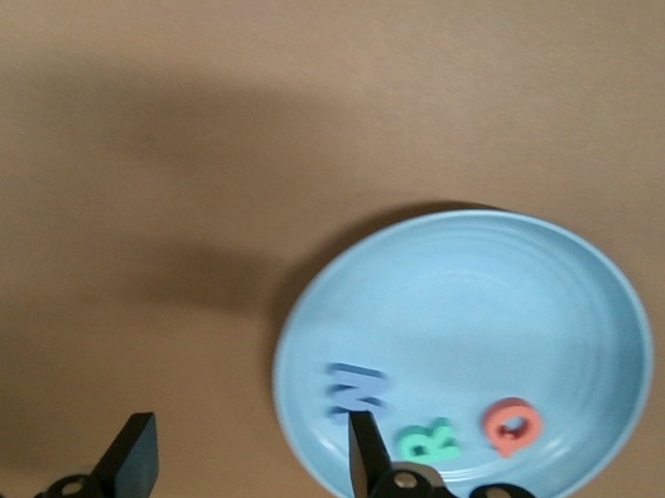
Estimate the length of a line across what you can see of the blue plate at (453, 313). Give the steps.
Actual size ≈ 19.4 cm
Edges: (277, 355), (651, 357)
Size in the image = √((651 - 277)² + (357 - 355)²) = 374 px
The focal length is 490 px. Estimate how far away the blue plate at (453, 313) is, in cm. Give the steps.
Distance from the camera = focal length × actual size / size in the image = 490 × 19.4 / 374 = 25.4 cm
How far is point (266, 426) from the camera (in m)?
0.30
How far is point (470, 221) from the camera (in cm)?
24.1
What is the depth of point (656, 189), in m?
0.25
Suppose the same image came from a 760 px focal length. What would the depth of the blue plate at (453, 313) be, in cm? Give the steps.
Distance from the camera = focal length × actual size / size in the image = 760 × 19.4 / 374 = 39.4 cm
